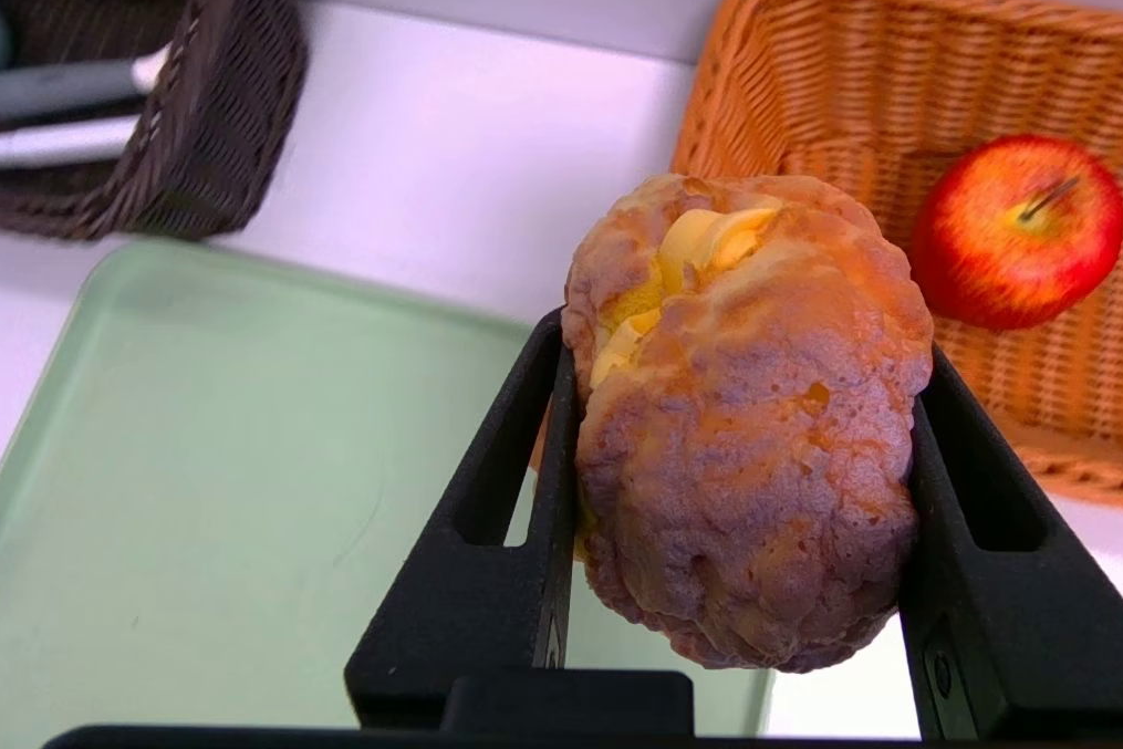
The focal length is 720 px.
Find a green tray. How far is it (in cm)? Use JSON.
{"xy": [260, 398], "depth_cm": 36.2}
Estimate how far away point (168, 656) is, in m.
0.331
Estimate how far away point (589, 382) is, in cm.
12.1
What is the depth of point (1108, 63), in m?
0.298
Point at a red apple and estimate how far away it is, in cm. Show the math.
Position in the image: (1018, 232)
Endpoints: (998, 329), (1039, 136)
Size in the image = sqrt((1039 - 998)**2 + (329 - 136)**2) = 197 px
True size ~ 7.8 cm
Distance = focal length * true size / size in the image = 720 * 7.8 / 197 = 28.5 cm
